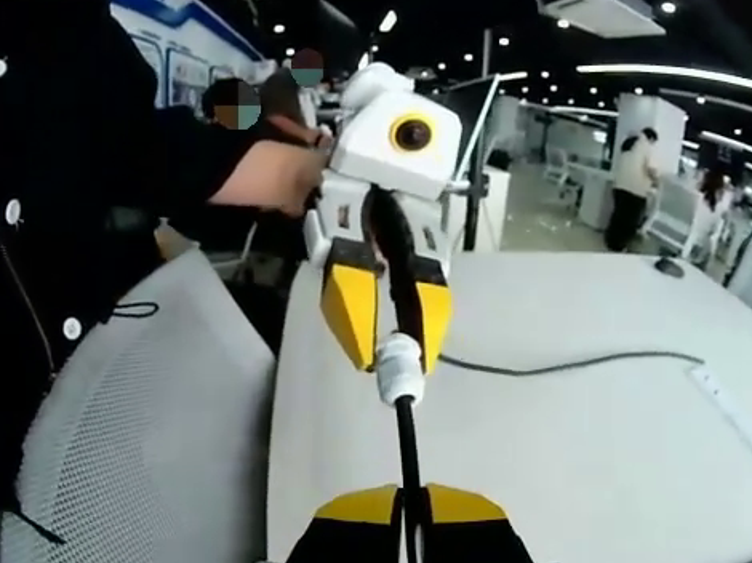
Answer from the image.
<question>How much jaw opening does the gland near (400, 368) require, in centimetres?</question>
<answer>1.9 cm</answer>
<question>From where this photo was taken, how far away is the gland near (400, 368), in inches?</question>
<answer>5.4 in</answer>
